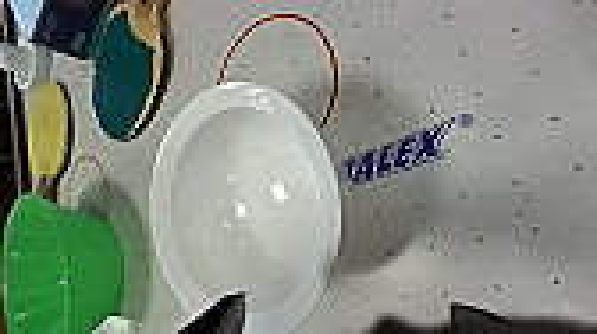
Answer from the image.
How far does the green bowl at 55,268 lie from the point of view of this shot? approx. 441 millimeters
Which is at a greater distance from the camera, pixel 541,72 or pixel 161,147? pixel 161,147
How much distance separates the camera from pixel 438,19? approx. 186 millimeters
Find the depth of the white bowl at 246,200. approx. 242 millimeters
